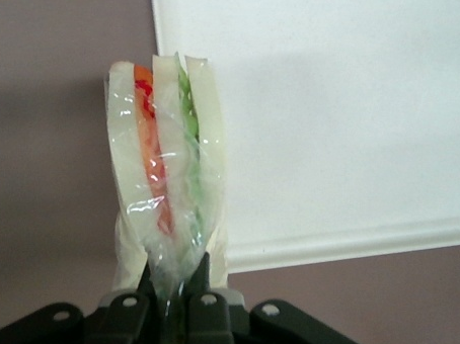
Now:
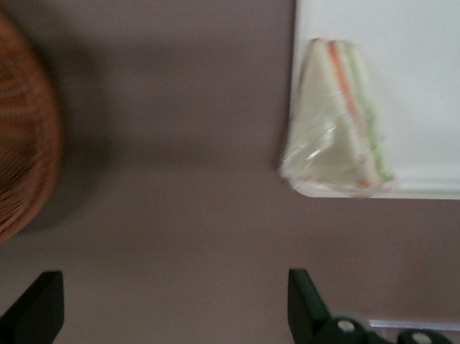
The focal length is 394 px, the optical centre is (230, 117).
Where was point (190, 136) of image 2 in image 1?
[41, 213]
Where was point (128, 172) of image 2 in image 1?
out of view
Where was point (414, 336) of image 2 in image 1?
on the gripper
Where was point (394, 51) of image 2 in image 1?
[299, 65]
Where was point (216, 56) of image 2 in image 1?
[56, 99]
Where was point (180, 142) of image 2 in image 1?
[28, 223]
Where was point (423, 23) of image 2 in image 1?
[330, 25]
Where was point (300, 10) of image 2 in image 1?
[161, 25]
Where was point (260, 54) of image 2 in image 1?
hidden
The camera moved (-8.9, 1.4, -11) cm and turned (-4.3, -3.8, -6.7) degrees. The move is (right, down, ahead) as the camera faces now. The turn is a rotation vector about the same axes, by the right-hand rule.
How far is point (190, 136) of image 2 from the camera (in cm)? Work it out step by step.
In image 1: (41, 213)
Lens distortion: small
Corrected for the turn = (41, 213) rotated by (4.3, 3.8, 6.7) degrees = (67, 160)
Shift in x = 67 - 190 = -123 px
Pixels from centre = 67 - 230 = -163 px
Depth = (focal length * move right - pixels from centre * move ahead) / shift = (394 * (-8.9) - (-163) * (-11)) / (-123) = (-3506.6 - 1793) / (-123) = -5299.6 / (-123) = 43.1 cm
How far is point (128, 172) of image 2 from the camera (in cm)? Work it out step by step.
In image 1: out of view, so can't triangulate
Estimated depth ≈ 44.1 cm
